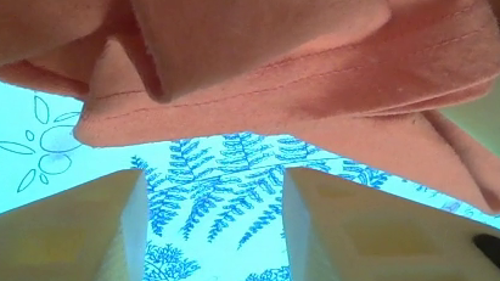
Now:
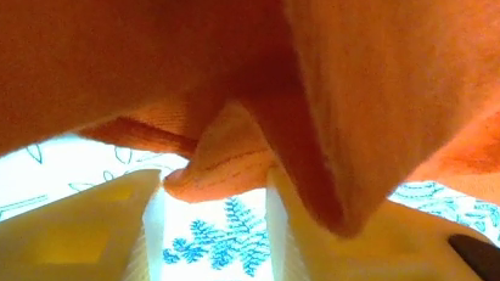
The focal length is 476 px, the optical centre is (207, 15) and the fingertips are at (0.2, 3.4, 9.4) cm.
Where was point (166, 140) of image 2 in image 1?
[68, 85]
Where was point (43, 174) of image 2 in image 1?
out of view
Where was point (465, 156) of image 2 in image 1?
[307, 106]
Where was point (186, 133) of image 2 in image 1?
[82, 78]
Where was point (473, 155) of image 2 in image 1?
[313, 105]
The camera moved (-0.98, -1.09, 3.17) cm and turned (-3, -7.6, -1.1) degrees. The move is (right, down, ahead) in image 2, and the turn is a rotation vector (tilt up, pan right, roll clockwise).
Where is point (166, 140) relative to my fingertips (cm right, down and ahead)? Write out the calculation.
Match in image 1: (68, 85)
Lens distortion: small
With the camera's turn undone = (68, 85) rotated by (3, 7.6, 1.1) degrees = (134, 56)
Parallax in y = 56 - 140 = -84 px
Pixels from centre = 56 - 15 = 41 px
Depth = (focal length * move down - pixels from centre * move ahead) / parallax = (476 * (-1.09) - 41 * 3.17) / (-84) = (-518.84 - 129.97) / (-84) = -648.81 / (-84) = 7.7 cm
Right of the camera = (x - centre x) * depth / focal length = (166 - 207) * 7.7 / 476 = -0.7 cm
Down from the camera = (y - centre y) * depth / focal length = (140 - 15) * 7.7 / 476 = 2.0 cm
Offset = (right, down, depth) - fingertips = (-0.7, 2.0, 7.7) - (0.2, 3.4, 9.4) = (-0.9, -1.4, -1.7) cm
Is that point where the fingertips would close? no
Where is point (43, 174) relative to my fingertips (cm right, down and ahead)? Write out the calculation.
Match in image 1: out of view, so can't triangulate
Depth: about 10.2 cm
Right of the camera = (x - centre x) * depth / focal length = (43 - 207) * 10.2 / 476 = -3.5 cm
Down from the camera = (y - centre y) * depth / focal length = (174 - 15) * 10.2 / 476 = 3.4 cm
Offset = (right, down, depth) - fingertips = (-3.5, 3.4, 10.2) - (0.2, 3.4, 9.4) = (-3.7, 0.0, 0.8) cm
Is that point where the fingertips would close? maybe
